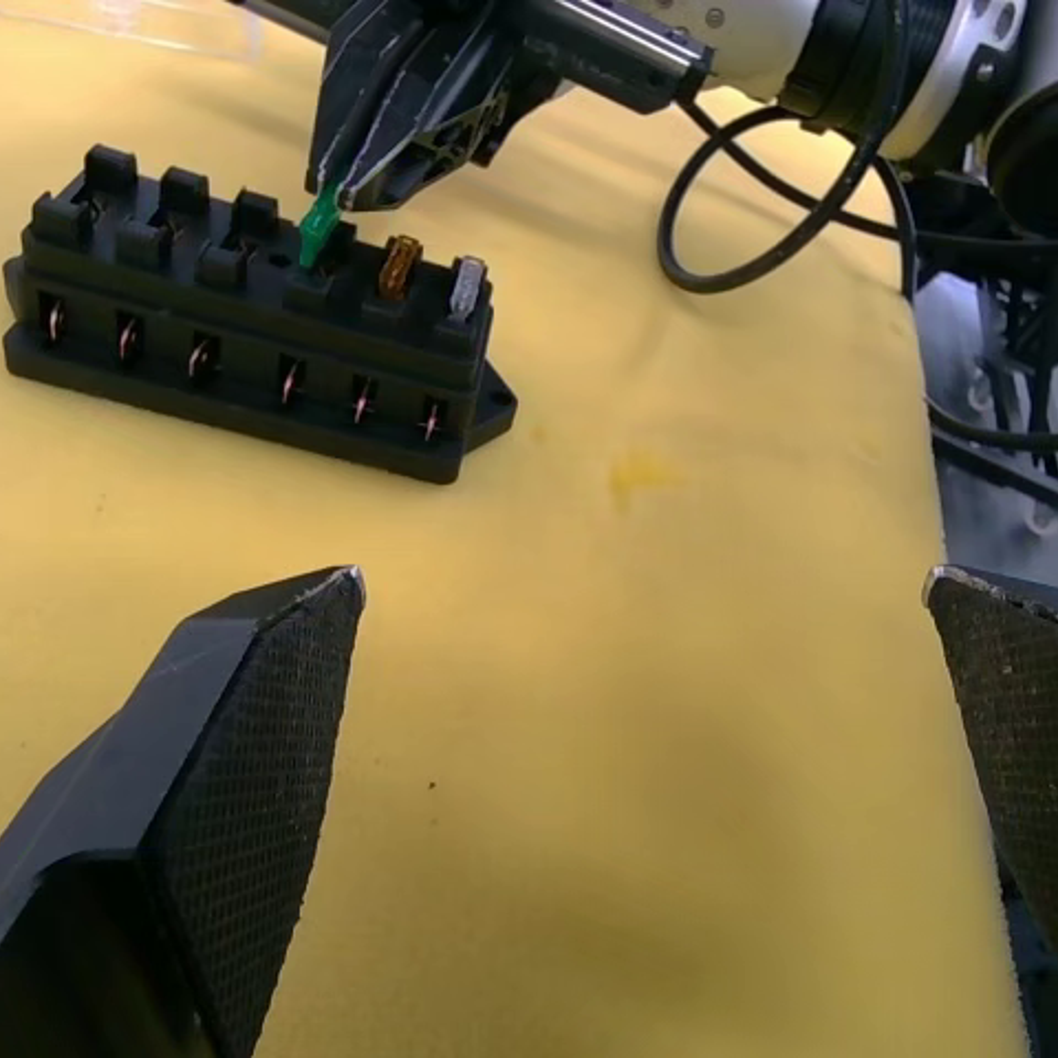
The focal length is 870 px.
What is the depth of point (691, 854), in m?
0.151
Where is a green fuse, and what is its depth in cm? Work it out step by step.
Pixel: (316, 225)
Opposite edges: (299, 258), (336, 192)
Span in pixels = sqrt((336 - 299)^2 + (258 - 192)^2) = 76 px
True span ≈ 1.6 cm
Distance from the camera = focal length * true span / span in pixels = 870 * 1.6 / 76 = 18.3 cm
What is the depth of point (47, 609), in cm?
14.8
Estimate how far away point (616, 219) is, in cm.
32.0
